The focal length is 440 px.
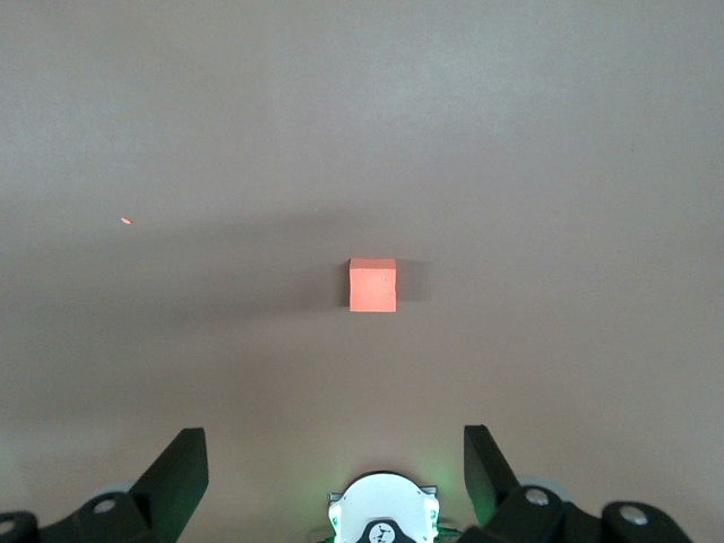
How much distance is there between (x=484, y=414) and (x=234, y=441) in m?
0.414

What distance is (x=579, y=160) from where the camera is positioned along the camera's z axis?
0.586m

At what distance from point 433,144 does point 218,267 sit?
352mm

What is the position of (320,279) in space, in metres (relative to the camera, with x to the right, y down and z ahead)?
(-0.065, 0.010, 0.644)

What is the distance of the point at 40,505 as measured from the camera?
77.4 cm

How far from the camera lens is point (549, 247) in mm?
622

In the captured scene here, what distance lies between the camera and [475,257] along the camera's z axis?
0.628 m

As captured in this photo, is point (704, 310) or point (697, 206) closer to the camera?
point (697, 206)

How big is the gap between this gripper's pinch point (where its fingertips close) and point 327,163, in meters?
0.481

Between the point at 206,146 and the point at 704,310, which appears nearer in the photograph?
the point at 206,146

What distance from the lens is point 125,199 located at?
61.6 centimetres

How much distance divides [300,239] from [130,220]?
0.245m

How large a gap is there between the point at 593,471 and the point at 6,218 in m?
0.998

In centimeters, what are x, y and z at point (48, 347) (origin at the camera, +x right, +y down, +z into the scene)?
(-50.1, 11.8, 68.5)

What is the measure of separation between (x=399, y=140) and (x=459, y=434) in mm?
473

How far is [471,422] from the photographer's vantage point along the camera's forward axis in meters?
0.707

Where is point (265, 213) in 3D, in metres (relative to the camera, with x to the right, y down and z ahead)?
(-0.140, -0.085, 0.617)

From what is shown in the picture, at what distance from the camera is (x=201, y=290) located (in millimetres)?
652

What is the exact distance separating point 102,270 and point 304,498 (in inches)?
19.73

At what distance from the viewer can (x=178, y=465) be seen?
12.6 cm

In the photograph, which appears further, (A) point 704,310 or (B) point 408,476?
(B) point 408,476

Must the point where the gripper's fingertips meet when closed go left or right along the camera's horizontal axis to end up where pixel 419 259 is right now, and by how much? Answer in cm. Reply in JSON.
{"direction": "right", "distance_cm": 8.9}

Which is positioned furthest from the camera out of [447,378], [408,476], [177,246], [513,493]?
[408,476]

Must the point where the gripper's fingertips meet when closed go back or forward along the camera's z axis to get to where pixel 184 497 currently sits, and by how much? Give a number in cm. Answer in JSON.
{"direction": "back", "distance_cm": 3.2}

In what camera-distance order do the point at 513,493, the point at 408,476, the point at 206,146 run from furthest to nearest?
the point at 408,476
the point at 206,146
the point at 513,493

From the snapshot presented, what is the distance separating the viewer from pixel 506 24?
0.541 metres

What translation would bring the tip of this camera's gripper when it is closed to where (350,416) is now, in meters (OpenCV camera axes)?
(-0.013, 0.173, 0.545)
